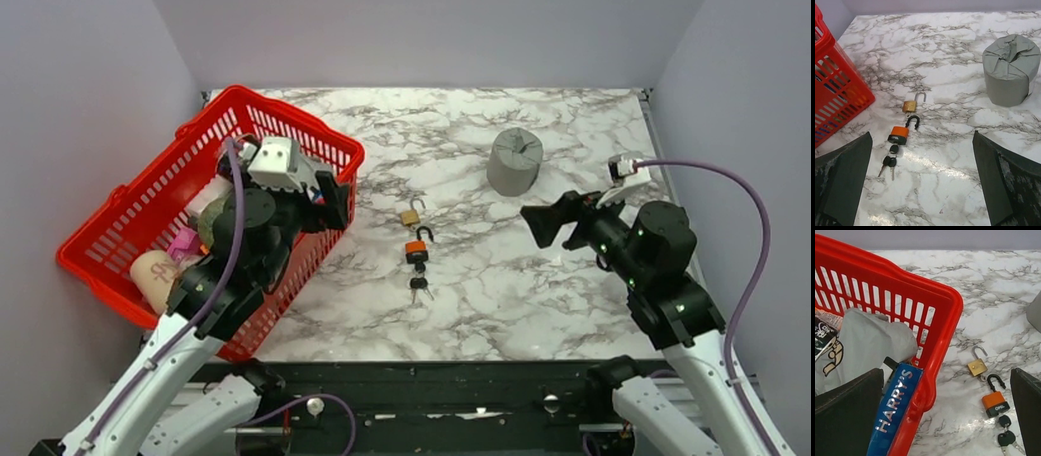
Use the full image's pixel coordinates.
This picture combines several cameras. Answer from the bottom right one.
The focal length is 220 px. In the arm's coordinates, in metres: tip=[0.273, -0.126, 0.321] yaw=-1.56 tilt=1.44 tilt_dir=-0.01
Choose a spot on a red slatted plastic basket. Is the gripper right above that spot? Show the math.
Red slatted plastic basket: at (943, 301)
Where the gripper would land: (936, 402)
Error right in the picture ≈ 0.003 m
Error up in the picture ≈ 0.131 m
Picture right, in the arm's axes = (cos(yaw), sin(yaw)) = (cos(-1.56), sin(-1.56)) = (0.011, -1.000)
Picture up, in the arm's axes = (-sin(yaw), cos(yaw)) = (1.000, 0.011)
Move = error right × picture right + error up × picture up = 0.003 × (0.011, -1.000) + 0.131 × (1.000, 0.011) = (0.131, -0.002) m
Goal = tip + move = (0.273, -0.126) + (0.131, -0.002) = (0.404, -0.128) m
Distance to move = √(0.131² + (-0.002)²) = 0.131 m
Lined up (within 0.02 m)? 0.131 ≥ 0.02, so no
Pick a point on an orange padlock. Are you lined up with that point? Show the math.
Orange padlock: at (995, 403)
Where the gripper would land: (936, 402)
Error right in the picture ≈ 0.136 m
Error up in the picture ≈ 0.072 m
Picture right, in the arm's axes = (cos(yaw), sin(yaw)) = (cos(-1.56), sin(-1.56)) = (0.011, -1.000)
Picture up, in the arm's axes = (-sin(yaw), cos(yaw)) = (1.000, 0.011)
Move = error right × picture right + error up × picture up = 0.136 × (0.011, -1.000) + 0.072 × (1.000, 0.011) = (0.073, -0.135) m
Goal = tip + move = (0.273, -0.126) + (0.073, -0.135) = (0.346, -0.261) m
Distance to move = √(0.073² + (-0.135)²) = 0.153 m
Lined up (within 0.02 m)? 0.153 ≥ 0.02, so no
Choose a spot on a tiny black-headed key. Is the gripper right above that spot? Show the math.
Tiny black-headed key: at (1005, 436)
Where the gripper would land: (936, 402)
Error right in the picture ≈ 0.157 m
Error up in the picture ≈ 0.015 m, after correcting for the viewing angle (in raw pixels, the point is below the landing spot)
Picture right, in the arm's axes = (cos(yaw), sin(yaw)) = (cos(-1.56), sin(-1.56)) = (0.011, -1.000)
Picture up, in the arm's axes = (-sin(yaw), cos(yaw)) = (1.000, 0.011)
Move = error right × picture right + error up × picture up = 0.157 × (0.011, -1.000) + 0.015 × (1.000, 0.011) = (0.017, -0.157) m
Goal = tip + move = (0.273, -0.126) + (0.017, -0.157) = (0.290, -0.283) m
Distance to move = √(0.017² + (-0.157)²) = 0.158 m
Lined up (within 0.02 m)? 0.158 ≥ 0.02, so no
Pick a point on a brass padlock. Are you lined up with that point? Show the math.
Brass padlock: at (977, 367)
Where the gripper would land: (936, 402)
Error right in the picture ≈ 0.106 m
Error up in the picture ≈ 0.153 m
Picture right, in the arm's axes = (cos(yaw), sin(yaw)) = (cos(-1.56), sin(-1.56)) = (0.011, -1.000)
Picture up, in the arm's axes = (-sin(yaw), cos(yaw)) = (1.000, 0.011)
Move = error right × picture right + error up × picture up = 0.106 × (0.011, -1.000) + 0.153 × (1.000, 0.011) = (0.154, -0.104) m
Goal = tip + move = (0.273, -0.126) + (0.154, -0.104) = (0.427, -0.230) m
Distance to move = √(0.154² + (-0.104)²) = 0.186 m
Lined up (within 0.02 m)? 0.186 ≥ 0.02, so no
